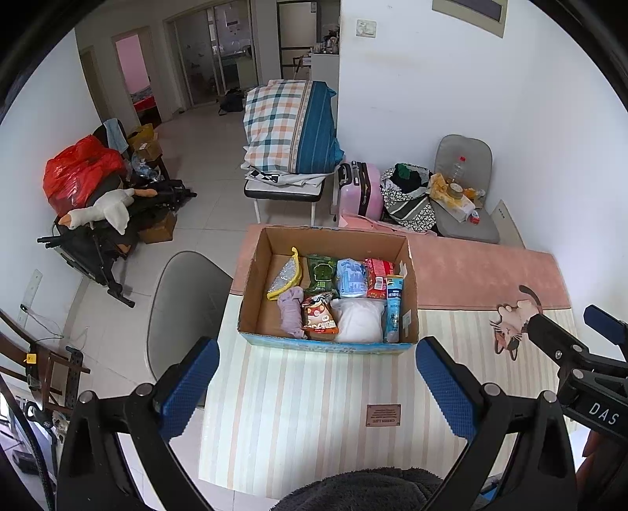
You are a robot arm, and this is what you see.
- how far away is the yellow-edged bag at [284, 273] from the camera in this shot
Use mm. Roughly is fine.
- 568 mm.
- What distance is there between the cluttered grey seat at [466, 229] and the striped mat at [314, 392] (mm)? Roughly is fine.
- 1137 mm.
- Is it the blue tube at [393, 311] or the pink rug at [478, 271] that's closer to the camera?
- The blue tube.
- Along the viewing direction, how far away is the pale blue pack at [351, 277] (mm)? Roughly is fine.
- 557 mm.
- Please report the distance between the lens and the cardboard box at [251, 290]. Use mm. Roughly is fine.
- 498 mm.
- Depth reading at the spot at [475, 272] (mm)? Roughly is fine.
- 615 mm.
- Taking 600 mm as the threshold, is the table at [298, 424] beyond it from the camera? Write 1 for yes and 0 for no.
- 0
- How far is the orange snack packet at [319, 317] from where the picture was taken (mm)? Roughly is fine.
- 495 mm.
